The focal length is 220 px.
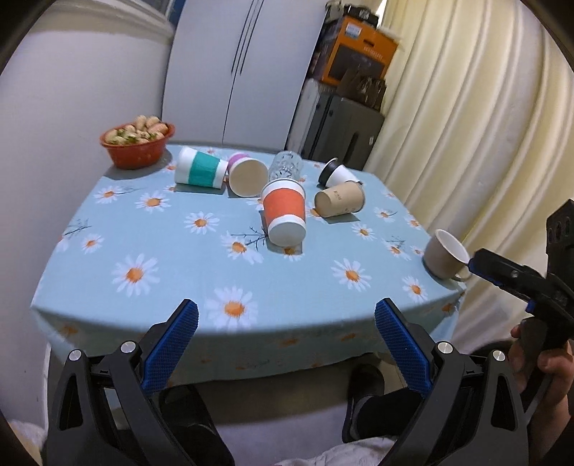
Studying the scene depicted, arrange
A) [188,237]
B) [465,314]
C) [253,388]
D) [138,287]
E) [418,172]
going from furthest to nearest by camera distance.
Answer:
[418,172], [465,314], [253,388], [188,237], [138,287]

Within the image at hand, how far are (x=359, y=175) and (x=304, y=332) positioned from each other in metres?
0.576

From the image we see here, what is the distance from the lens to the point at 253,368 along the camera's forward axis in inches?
13.26

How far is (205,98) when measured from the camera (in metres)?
1.278

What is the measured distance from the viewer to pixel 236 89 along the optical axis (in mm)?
1293

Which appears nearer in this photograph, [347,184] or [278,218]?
[278,218]

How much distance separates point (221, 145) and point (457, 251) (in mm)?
1679

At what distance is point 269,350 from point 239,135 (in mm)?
1641

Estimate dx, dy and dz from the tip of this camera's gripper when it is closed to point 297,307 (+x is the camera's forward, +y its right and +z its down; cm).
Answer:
(13.2, 1.1, 4.8)

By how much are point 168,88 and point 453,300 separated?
1.882m

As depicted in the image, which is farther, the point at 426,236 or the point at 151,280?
the point at 426,236

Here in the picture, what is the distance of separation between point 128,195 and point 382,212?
568 millimetres

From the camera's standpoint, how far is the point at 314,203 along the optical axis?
1.428 feet

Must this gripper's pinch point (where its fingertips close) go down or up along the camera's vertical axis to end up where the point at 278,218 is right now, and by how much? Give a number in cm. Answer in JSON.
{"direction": "up", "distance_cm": 6.4}

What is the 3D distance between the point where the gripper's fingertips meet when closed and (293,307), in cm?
13.9

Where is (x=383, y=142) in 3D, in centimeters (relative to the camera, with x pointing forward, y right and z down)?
(122.6, 60.8, -62.2)

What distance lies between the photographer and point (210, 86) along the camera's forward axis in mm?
1228

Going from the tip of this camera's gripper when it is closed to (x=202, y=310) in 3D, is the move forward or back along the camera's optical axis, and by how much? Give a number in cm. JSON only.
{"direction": "forward", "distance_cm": 9.3}

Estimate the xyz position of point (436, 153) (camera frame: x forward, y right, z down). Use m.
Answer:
(0.874, 0.752, -0.438)

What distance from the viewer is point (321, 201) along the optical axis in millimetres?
415

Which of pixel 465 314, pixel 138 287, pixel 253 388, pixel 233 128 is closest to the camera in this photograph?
pixel 138 287

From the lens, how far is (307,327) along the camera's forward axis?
0.249 metres

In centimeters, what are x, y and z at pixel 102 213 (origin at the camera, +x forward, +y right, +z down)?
(27.3, -31.1, -4.4)

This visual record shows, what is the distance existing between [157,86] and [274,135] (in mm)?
998

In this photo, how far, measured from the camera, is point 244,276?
0.903 feet

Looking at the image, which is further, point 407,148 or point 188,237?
point 407,148

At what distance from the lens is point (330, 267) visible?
33.1 centimetres
